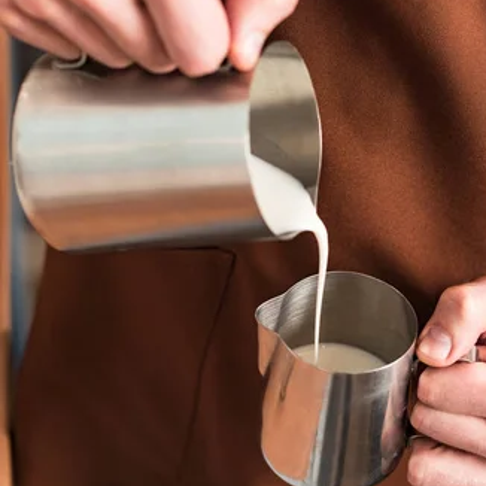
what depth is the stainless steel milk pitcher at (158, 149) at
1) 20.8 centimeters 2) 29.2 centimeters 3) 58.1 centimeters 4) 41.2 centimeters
3
